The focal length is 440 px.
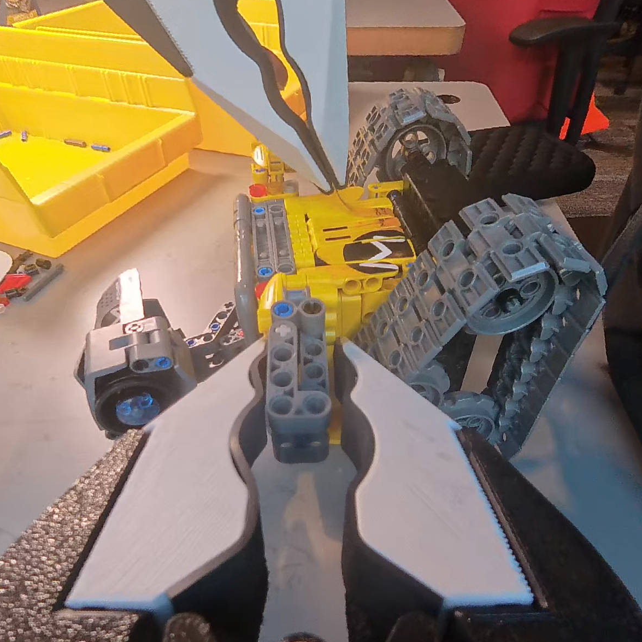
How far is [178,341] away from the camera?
0.185 m

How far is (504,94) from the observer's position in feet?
3.573

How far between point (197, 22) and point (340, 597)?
0.220m

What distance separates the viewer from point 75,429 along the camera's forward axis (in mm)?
236

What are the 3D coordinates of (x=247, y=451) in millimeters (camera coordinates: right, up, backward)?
(-17, -31, -98)

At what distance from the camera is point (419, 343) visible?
0.477 ft

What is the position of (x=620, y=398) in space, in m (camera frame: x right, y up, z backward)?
(0.161, -0.045, -0.235)

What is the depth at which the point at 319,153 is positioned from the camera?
0.608ft

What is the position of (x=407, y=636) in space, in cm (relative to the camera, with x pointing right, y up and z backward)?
(1.1, -4.2, -5.2)

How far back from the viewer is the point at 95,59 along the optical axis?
18.69 inches

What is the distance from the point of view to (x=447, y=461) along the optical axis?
0.085m

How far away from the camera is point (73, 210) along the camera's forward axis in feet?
1.152

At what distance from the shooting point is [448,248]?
15.2 cm

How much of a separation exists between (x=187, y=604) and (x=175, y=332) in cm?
14.0
